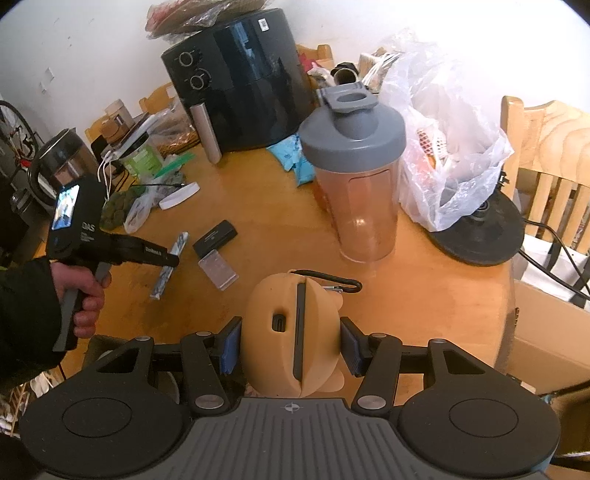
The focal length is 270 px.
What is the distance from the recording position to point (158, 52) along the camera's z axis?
0.755 meters

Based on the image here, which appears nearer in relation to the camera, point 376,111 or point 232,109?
point 376,111

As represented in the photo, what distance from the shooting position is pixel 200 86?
439 mm

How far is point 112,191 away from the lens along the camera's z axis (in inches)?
27.30

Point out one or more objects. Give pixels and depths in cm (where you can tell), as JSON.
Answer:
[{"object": "black carabiner", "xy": [332, 283]}, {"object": "black air fryer", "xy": [240, 81], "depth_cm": 44.1}, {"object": "tan rubbery case", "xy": [273, 332], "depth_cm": 10.8}, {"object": "plastic bag", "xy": [450, 163]}, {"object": "grey-lidded shaker bottle", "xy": [356, 185], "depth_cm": 21.8}]

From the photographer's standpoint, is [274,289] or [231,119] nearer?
[274,289]

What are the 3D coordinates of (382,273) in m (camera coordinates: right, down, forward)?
(0.107, 0.019, 0.314)

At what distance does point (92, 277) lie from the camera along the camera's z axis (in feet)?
0.795

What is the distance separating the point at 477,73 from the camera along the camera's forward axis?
0.396 metres

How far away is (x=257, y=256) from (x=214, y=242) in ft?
0.248

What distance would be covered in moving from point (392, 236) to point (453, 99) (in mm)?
241

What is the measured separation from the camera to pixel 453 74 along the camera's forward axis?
291 mm

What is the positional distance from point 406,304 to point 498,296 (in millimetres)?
116

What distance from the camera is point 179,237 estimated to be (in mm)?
418

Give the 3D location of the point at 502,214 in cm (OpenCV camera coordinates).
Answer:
(28.1, -5.7, 28.6)

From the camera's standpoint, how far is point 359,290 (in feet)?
1.013

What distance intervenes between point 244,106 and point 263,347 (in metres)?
0.507
